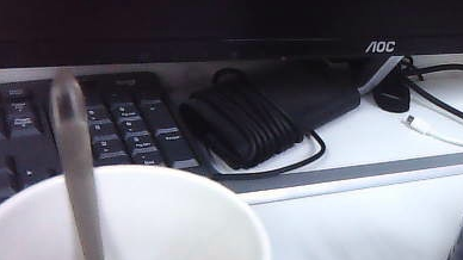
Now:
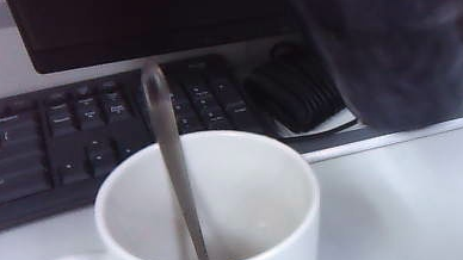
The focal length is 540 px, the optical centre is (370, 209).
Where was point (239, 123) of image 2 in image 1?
[170, 153]
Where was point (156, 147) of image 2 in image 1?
[60, 179]
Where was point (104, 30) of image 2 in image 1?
[16, 28]
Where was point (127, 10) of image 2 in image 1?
[47, 8]
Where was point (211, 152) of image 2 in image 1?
[134, 191]
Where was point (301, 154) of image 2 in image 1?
[242, 196]
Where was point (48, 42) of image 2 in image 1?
out of view
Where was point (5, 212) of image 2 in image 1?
out of view
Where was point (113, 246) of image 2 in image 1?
out of view
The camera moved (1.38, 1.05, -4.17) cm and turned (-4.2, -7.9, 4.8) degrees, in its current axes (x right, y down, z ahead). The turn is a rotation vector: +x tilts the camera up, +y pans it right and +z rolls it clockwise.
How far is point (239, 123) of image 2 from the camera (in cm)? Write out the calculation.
Match in image 1: (170, 153)
Lens distortion: small
With the camera's turn undone = (170, 153) rotated by (4.2, 7.9, -4.8) degrees = (244, 129)
Shift in y = 129 - 123 = 6 px, too small to triangulate
Estimated depth ≈ 40.5 cm
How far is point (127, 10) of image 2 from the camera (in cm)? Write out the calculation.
Match in image 1: (47, 8)
Lens distortion: small
With the camera's turn undone = (47, 8) rotated by (4.2, 7.9, -4.8) degrees = (118, 2)
Shift in x = 118 - 127 = -9 px, too small to triangulate
Estimated depth ≈ 33.9 cm
